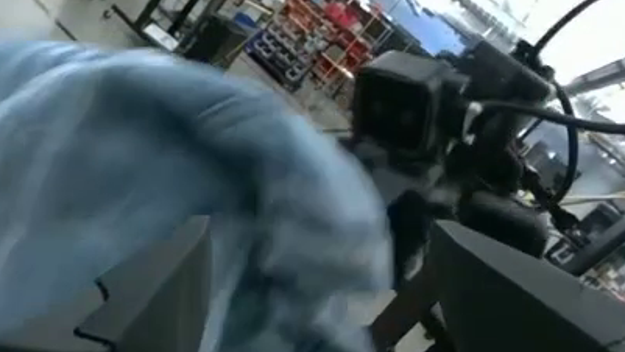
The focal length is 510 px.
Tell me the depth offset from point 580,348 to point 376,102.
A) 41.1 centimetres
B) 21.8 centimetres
B) 21.8 centimetres
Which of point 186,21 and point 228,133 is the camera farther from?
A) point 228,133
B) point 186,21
B) point 186,21
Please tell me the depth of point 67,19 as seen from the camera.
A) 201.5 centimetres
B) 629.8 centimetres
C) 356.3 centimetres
C) 356.3 centimetres
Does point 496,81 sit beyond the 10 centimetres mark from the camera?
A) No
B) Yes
B) Yes
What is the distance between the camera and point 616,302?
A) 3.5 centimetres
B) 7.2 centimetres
B) 7.2 centimetres
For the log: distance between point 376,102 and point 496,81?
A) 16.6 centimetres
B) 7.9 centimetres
B) 7.9 centimetres
